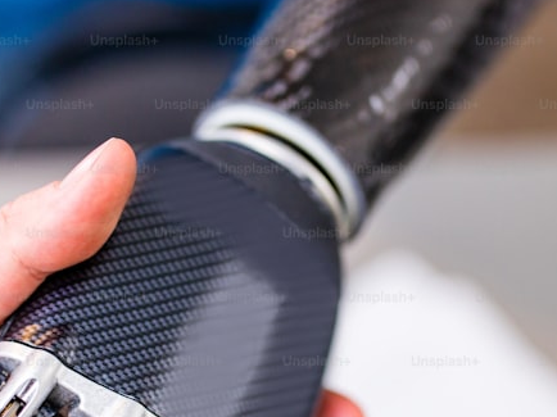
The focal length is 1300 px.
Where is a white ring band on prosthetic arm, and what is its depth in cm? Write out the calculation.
Pixel: (289, 153)
Endpoints: (216, 103), (366, 205)
Span in the image = √((366 - 216)² + (205 - 103)²) = 181 px
True span ≈ 5.2 cm
Distance from the camera = focal length · true span / span in the image = 1300 · 5.2 / 181 = 37.3 cm
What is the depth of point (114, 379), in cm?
31.7
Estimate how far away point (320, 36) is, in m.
0.385
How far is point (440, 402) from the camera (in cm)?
49.8
